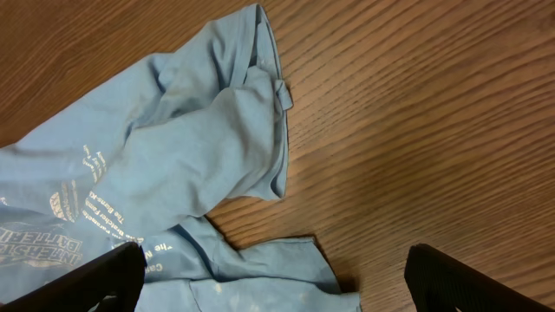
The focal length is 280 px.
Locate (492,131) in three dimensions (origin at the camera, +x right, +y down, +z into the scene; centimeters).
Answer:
(17.2, -1.9, 22.0)

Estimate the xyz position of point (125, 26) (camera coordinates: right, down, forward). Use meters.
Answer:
(-0.153, -0.131, 0.285)

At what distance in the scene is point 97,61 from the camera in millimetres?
296

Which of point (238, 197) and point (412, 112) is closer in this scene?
point (412, 112)

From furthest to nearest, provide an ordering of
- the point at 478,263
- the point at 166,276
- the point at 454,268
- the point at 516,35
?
the point at 166,276 → the point at 478,263 → the point at 516,35 → the point at 454,268

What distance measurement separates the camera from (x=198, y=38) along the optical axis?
26.7cm

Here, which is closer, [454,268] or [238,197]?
[454,268]

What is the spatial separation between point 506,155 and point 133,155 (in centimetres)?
30.4

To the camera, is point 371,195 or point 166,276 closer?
point 371,195

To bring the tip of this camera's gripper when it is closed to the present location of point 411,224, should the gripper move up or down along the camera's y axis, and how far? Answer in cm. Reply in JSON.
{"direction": "down", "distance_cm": 2.5}

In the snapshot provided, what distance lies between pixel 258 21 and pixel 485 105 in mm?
201

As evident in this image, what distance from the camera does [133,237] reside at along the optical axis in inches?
11.55

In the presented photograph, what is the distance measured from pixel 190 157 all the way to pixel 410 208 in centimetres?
19.1

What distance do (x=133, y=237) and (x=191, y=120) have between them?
15.9cm

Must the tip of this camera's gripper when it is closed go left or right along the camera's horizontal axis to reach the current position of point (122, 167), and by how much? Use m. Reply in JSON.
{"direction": "left", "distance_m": 0.134}

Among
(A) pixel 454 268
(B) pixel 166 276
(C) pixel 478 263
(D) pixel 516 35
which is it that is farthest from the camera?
(B) pixel 166 276

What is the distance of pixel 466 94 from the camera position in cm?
22.1

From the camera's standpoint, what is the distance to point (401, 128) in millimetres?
235

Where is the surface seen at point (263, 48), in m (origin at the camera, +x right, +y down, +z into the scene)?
(-0.011, -0.096, 0.255)

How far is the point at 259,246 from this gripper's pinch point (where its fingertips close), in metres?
0.19

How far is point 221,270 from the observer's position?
284 millimetres

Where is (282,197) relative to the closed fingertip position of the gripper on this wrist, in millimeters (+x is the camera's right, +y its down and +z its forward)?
(7, 5, 170)

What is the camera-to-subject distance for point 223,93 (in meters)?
0.25

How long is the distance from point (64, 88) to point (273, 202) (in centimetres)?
26.4

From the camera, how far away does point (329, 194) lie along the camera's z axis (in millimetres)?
254

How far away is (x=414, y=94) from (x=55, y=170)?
383 millimetres

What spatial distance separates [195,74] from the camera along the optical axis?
0.892 ft
